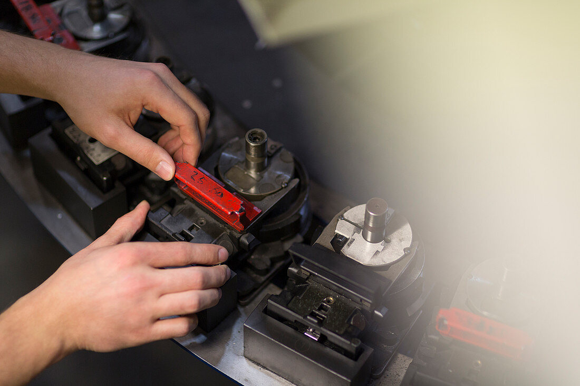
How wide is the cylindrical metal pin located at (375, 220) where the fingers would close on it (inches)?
Best guess: 0.7 inches.

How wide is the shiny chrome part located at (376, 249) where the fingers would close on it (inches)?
Best guess: 2.6 inches.

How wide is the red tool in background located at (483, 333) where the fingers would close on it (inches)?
Best guess: 0.9 inches.

